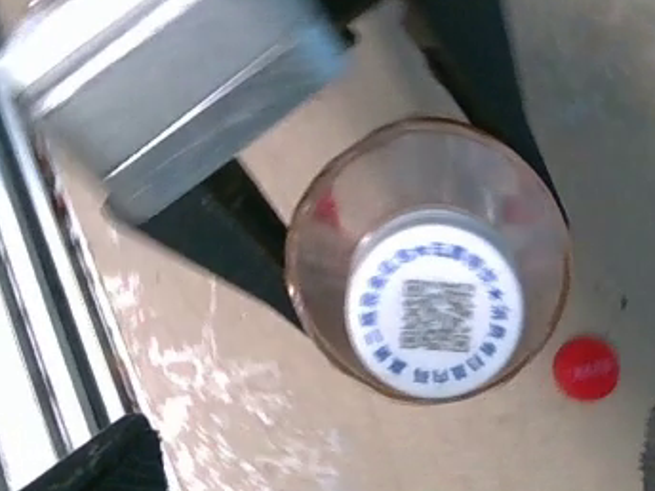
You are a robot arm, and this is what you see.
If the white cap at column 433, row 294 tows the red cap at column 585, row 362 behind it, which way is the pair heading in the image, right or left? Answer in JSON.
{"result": "left"}
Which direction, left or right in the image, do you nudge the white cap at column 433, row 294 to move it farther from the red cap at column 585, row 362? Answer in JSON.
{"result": "left"}
